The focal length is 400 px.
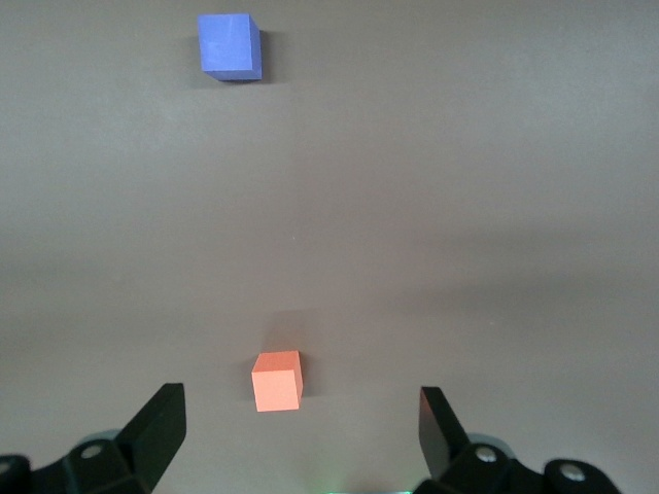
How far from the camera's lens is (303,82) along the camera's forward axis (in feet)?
1.711

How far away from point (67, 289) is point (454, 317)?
582 mm

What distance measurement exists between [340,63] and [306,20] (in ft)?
0.222

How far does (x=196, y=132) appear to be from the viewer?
538 millimetres

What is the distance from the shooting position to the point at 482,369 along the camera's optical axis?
615mm

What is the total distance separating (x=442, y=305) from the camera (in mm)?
591

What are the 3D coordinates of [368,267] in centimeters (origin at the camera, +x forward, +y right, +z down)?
(57.9, 5.2, 2.7)

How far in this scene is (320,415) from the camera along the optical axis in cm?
63.8

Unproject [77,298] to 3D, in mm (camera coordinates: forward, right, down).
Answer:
(597, -384, 76)

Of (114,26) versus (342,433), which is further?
(342,433)

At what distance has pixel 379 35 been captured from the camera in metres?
0.507

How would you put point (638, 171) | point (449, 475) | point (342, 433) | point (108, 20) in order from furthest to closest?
1. point (342, 433)
2. point (638, 171)
3. point (108, 20)
4. point (449, 475)

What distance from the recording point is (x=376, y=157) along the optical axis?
543 mm

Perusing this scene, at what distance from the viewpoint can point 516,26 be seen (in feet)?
1.645

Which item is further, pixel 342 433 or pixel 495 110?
pixel 342 433

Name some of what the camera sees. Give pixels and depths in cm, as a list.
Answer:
- orange block (277, 380): 56.3 cm
- purple block (229, 46): 45.9 cm

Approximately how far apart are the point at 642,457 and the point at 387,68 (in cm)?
73.2

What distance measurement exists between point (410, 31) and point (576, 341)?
1.666 ft
